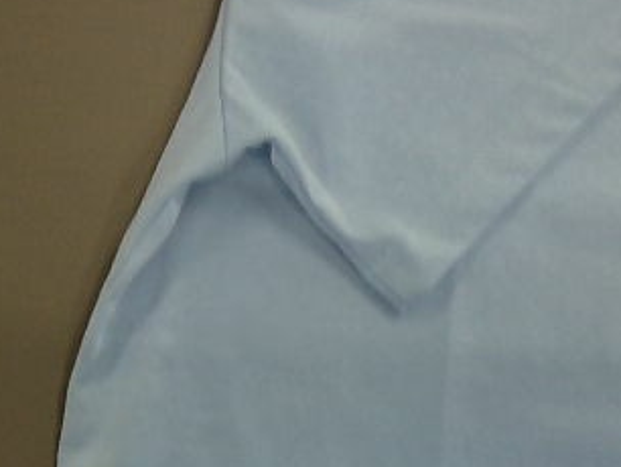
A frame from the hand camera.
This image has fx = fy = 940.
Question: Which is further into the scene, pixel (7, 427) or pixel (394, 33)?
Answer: pixel (394, 33)

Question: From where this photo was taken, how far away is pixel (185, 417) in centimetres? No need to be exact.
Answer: 31 cm

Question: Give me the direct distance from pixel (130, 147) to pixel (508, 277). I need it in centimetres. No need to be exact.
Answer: 14 cm

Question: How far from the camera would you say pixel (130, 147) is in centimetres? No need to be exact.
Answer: 32 cm

